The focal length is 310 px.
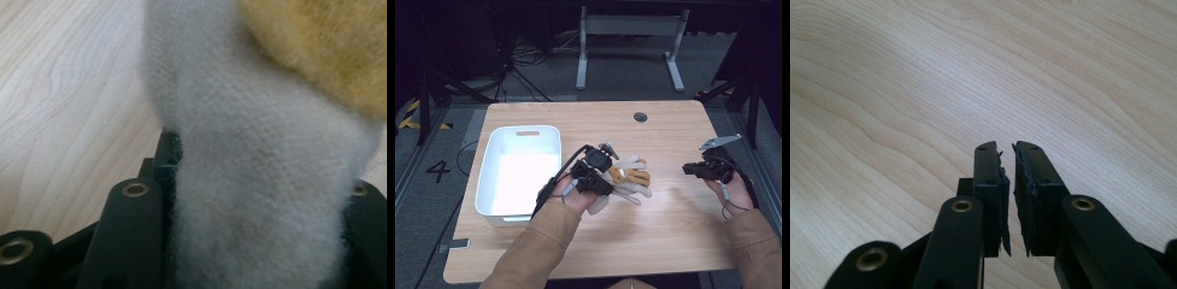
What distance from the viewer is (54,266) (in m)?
0.065

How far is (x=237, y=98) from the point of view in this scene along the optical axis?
0.066 meters

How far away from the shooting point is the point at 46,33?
23.1 cm

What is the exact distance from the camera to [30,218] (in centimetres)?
21.4

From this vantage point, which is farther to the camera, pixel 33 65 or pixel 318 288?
pixel 33 65

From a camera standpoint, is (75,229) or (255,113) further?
(75,229)

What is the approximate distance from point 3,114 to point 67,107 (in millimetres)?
43

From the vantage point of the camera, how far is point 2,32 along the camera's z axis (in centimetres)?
22.8

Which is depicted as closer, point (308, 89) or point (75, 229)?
point (308, 89)

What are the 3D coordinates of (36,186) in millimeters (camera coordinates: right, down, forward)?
(-107, 29, 217)

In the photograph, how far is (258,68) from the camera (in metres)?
0.065

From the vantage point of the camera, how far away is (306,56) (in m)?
0.060

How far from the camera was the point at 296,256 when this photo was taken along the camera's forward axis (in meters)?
0.065

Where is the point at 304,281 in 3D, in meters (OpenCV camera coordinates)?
(0.023, 0.029, 0.065)

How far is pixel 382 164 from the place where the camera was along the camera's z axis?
24.4 centimetres

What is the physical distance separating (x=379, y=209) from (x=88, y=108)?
0.201 meters

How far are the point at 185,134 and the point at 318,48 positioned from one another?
0.034m

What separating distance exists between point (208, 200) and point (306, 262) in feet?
0.081

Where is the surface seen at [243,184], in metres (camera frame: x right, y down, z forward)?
(0.011, 0.009, 0.067)

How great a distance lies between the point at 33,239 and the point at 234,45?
0.059 m
